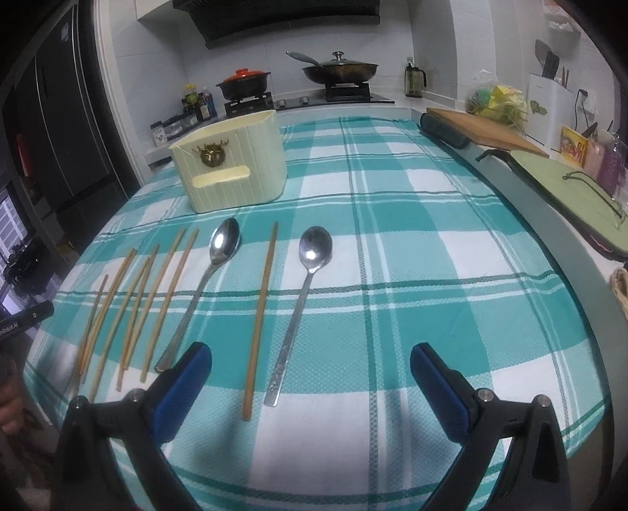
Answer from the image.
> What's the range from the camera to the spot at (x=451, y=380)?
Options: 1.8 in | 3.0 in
3.0 in
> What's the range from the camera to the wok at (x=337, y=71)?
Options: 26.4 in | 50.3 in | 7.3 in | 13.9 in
26.4 in
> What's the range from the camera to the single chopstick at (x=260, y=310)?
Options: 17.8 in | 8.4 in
8.4 in
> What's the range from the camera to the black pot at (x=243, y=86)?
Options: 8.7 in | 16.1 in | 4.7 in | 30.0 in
30.0 in
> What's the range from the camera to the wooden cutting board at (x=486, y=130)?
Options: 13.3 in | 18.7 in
13.3 in
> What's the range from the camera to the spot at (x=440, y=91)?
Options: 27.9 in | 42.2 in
27.9 in
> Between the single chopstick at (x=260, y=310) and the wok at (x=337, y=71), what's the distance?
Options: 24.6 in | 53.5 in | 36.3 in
36.3 in
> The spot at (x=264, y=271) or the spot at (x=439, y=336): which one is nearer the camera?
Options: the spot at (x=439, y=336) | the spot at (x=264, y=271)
the spot at (x=439, y=336)
